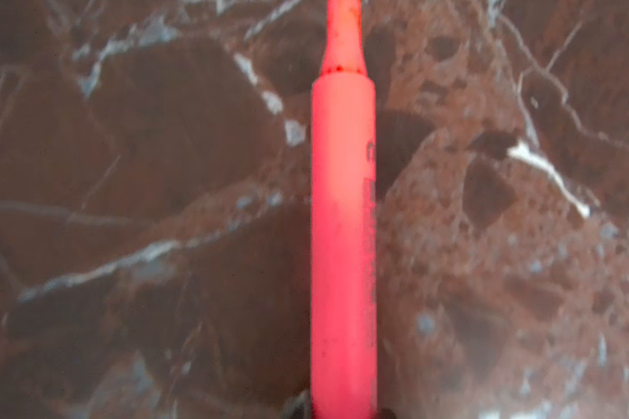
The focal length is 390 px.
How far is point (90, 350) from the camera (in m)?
0.10
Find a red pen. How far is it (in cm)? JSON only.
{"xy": [343, 118], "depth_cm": 8.6}
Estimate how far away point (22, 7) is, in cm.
10.2
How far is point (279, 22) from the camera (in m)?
0.10
